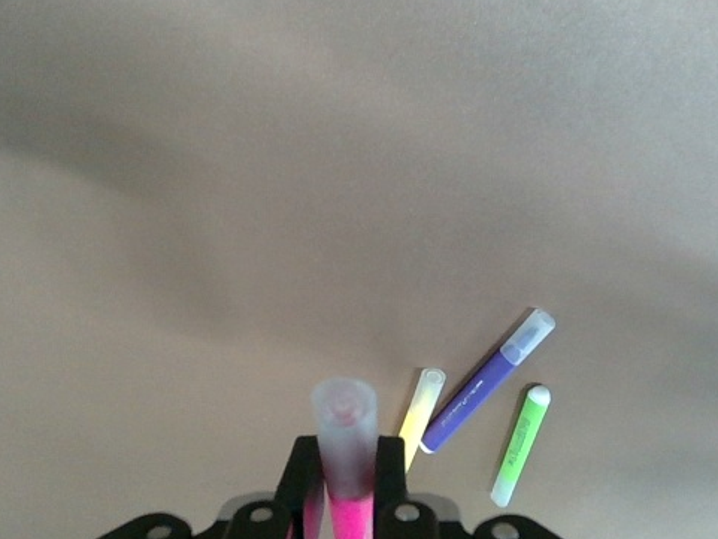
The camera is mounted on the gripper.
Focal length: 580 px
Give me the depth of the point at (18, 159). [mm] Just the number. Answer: 248
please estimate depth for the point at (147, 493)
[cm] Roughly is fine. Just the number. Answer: 40
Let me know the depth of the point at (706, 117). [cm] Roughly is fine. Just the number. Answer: 27
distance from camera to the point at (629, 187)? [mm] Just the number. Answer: 293
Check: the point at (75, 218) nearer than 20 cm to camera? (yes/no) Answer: No
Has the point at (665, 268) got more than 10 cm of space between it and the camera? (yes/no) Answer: Yes
